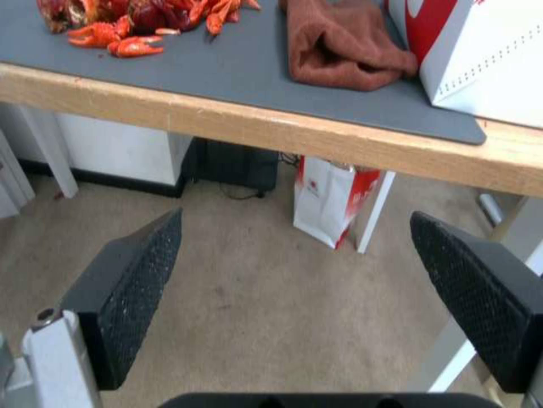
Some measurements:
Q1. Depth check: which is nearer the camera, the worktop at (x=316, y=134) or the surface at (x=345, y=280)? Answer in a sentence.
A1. Between the worktop at (x=316, y=134) and the surface at (x=345, y=280), the one more in the foreground is the worktop at (x=316, y=134).

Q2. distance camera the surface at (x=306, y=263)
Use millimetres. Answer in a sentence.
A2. Looking through the camera, the surface at (x=306, y=263) is about 1138 millimetres away.

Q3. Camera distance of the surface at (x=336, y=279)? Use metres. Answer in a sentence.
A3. Measured from the camera, the surface at (x=336, y=279) is 1.104 metres away.

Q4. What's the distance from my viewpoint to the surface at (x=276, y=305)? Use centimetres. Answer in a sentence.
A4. Along the camera's viewing axis, the surface at (x=276, y=305) is 102.9 centimetres out.

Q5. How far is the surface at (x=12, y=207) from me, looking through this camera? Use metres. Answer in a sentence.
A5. From where the picture was taken, the surface at (x=12, y=207) is about 1.119 metres away.

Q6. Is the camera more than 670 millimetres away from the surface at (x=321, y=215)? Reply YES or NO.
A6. YES

